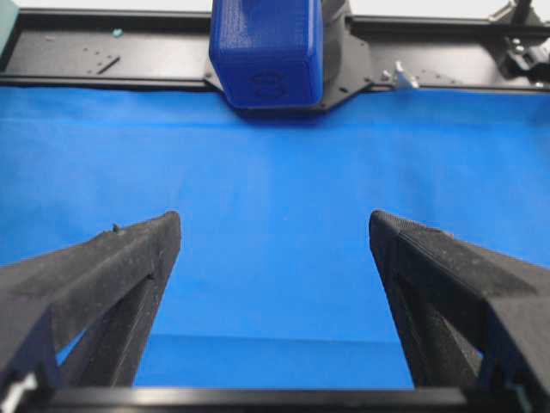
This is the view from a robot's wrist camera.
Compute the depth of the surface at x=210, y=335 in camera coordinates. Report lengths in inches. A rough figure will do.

17in

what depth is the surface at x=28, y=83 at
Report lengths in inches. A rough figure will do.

26in

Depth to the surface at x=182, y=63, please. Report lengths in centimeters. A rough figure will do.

72cm

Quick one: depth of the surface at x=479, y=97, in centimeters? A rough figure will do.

62cm

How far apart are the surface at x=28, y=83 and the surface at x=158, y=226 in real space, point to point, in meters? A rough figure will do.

0.59m

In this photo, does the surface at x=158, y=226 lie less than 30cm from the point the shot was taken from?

yes

